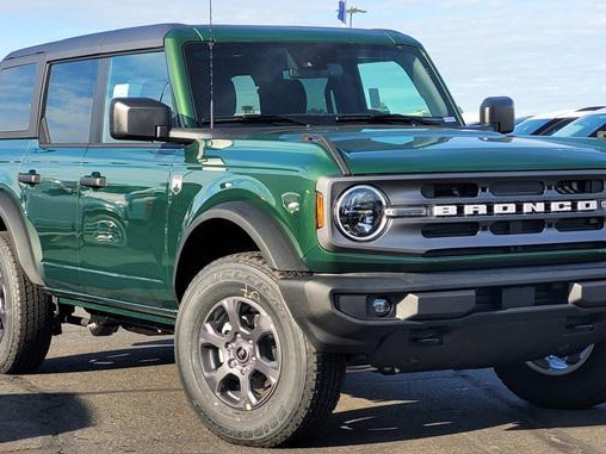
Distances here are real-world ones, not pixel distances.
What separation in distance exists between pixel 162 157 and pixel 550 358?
2302 mm

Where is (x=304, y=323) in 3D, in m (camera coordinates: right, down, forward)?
(0.01, 0.40, 5.41)

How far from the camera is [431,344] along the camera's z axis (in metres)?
5.47

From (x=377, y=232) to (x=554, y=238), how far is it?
912mm

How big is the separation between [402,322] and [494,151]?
3.19ft

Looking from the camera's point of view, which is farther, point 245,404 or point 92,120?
point 92,120

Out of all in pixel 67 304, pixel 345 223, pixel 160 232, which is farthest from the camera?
pixel 67 304

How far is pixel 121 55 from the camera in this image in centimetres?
734

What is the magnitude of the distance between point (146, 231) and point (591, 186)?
2240mm

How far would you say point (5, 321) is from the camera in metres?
7.94

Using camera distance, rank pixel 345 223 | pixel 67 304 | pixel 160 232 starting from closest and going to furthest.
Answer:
1. pixel 345 223
2. pixel 160 232
3. pixel 67 304

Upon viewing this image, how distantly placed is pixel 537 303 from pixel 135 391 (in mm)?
2721

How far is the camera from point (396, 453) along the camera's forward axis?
5.81 metres

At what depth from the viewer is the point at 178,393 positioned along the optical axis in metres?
7.29

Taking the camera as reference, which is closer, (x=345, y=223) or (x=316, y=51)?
(x=345, y=223)

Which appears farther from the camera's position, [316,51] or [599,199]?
[316,51]

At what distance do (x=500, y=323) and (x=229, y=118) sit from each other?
1.96m

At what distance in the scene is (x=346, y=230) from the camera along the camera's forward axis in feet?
17.8

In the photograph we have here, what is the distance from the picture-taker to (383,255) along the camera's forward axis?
5427 mm

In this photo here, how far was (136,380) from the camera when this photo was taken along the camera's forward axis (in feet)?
25.5

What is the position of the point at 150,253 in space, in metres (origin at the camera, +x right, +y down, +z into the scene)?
(-0.77, 0.13, 6.60)

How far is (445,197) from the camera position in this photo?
18.2 ft

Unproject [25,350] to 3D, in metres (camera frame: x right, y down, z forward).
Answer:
(-1.68, 0.75, 7.84)
